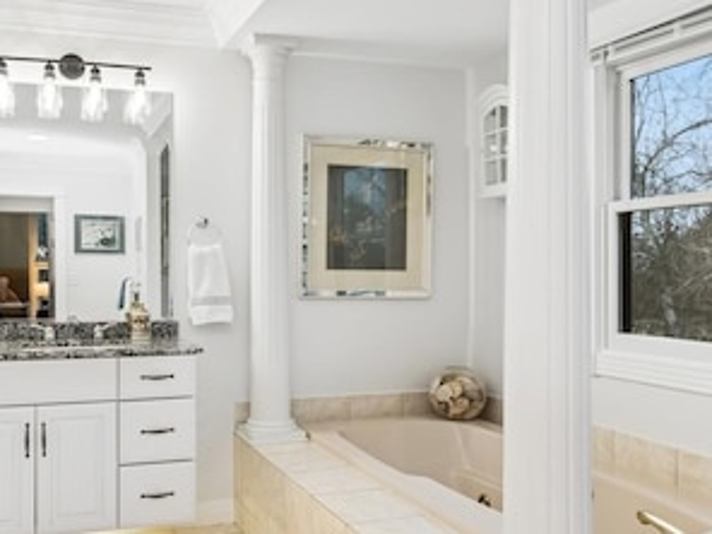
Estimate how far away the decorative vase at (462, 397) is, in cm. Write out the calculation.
Edges: (427, 394), (489, 394)
Actual span ≈ 28.9 cm
Apparent span = 489 - 427 = 62 px
Focal length ≈ 830 px
Distance from the camera = focal length × actual span / apparent span = 830 × 28.9 / 62 = 386.9 cm
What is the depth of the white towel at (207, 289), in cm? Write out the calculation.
Edges: (206, 242), (211, 325)
Actual span ≈ 37.1 cm
Apparent span = √((211 - 206)² + (325 - 242)²) = 83 px
Distance from the camera = focal length × actual span / apparent span = 830 × 37.1 / 83 = 371.0 cm
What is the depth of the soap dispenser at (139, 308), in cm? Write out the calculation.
Edges: (135, 282), (140, 341)
Actual span ≈ 26.3 cm
Apparent span = √((140 - 135)² + (341 - 282)²) = 59 px
Distance from the camera = focal length × actual span / apparent span = 830 × 26.3 / 59 = 370.0 cm
